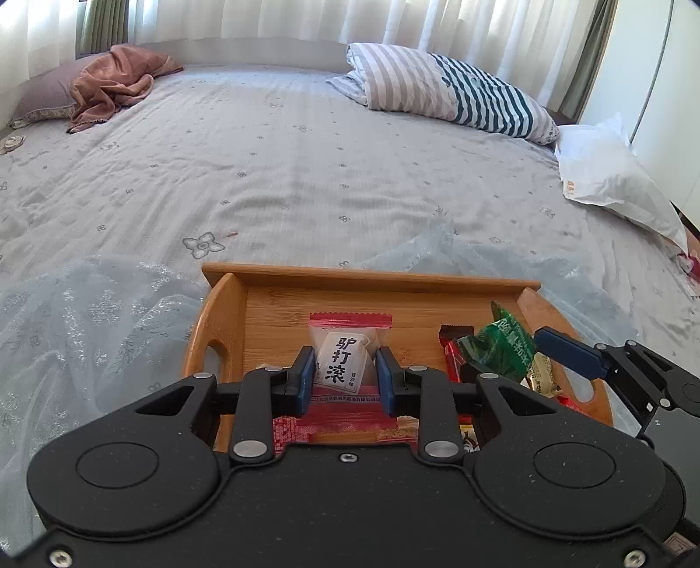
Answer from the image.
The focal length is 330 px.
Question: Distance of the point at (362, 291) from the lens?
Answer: In this image, the depth of the point at (362, 291) is roughly 310 mm.

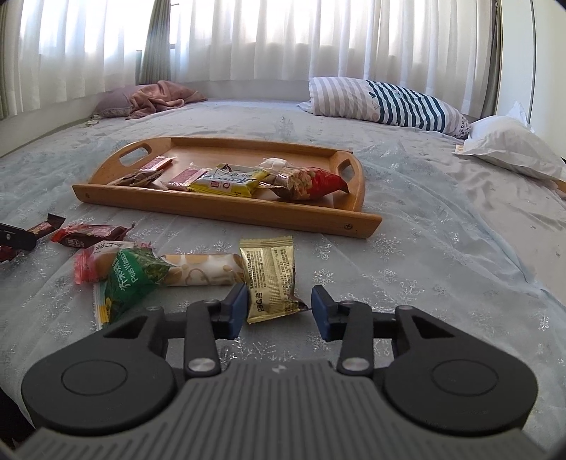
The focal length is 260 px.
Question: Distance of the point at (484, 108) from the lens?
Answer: In this image, the depth of the point at (484, 108) is roughly 1297 mm.

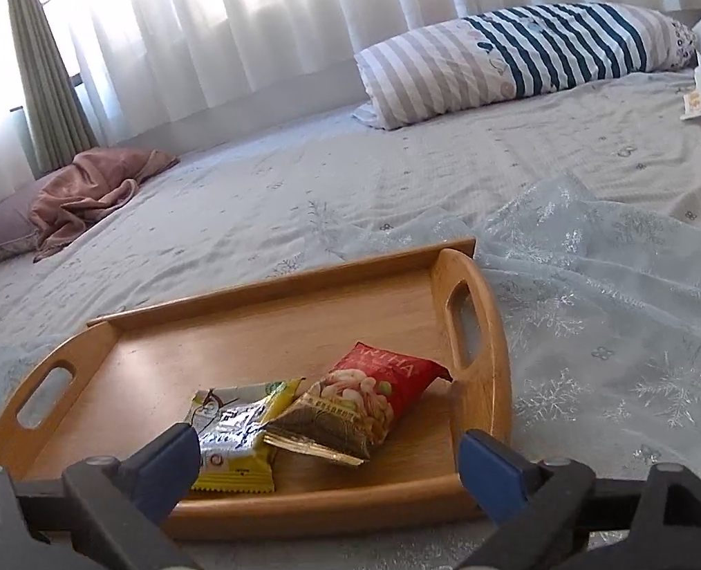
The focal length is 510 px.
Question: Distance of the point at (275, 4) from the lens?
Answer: In this image, the depth of the point at (275, 4) is roughly 1478 mm.

